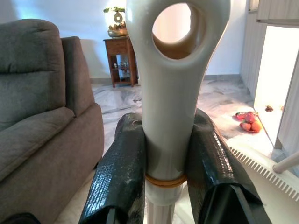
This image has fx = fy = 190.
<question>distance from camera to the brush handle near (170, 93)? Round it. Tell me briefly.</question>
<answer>Close to 6 cm.</answer>
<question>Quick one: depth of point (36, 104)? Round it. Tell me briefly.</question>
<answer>I'd estimate 83 cm.</answer>
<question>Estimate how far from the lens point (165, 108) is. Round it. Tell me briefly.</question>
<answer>Maybe 7 cm.</answer>
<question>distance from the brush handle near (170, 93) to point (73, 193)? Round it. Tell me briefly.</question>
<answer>Straight line: 102 cm.</answer>
